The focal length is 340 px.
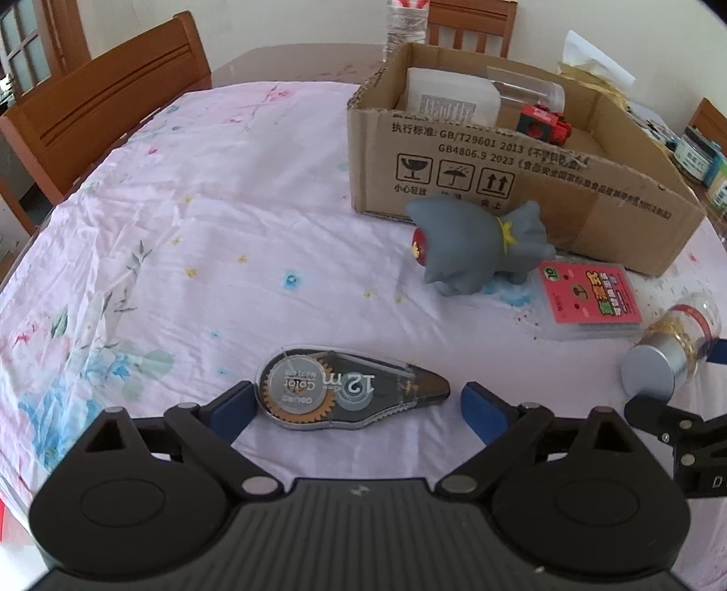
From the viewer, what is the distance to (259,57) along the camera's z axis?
48.6cm

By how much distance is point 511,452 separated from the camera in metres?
0.07

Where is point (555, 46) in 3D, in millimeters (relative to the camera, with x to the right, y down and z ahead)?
(721, -953, 804)

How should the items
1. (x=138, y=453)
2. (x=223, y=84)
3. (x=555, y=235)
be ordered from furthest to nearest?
(x=223, y=84)
(x=555, y=235)
(x=138, y=453)

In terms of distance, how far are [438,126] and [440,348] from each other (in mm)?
114

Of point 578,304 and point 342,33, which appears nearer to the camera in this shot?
point 578,304

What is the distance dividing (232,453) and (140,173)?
308 mm

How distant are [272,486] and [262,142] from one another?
11.47 inches

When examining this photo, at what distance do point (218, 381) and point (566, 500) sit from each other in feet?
0.50

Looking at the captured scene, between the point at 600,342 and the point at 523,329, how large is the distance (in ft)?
0.18

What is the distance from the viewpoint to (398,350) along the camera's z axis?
0.543ft

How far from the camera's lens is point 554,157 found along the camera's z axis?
148 mm

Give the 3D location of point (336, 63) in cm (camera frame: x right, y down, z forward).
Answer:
(-3.6, -38.1, 43.5)

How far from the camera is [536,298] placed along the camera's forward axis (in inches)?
7.01

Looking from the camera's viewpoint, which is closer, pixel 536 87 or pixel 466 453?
pixel 466 453

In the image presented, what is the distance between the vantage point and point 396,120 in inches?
6.14

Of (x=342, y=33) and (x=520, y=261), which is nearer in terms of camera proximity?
(x=520, y=261)

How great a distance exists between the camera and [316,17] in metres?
0.92

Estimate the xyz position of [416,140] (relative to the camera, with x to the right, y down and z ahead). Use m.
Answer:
(0.031, -0.088, 0.164)

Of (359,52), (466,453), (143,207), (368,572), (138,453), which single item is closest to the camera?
(368,572)

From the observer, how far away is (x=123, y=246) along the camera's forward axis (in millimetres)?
202

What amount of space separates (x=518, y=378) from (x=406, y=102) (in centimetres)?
24.3

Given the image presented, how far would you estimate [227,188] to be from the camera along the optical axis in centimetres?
23.4
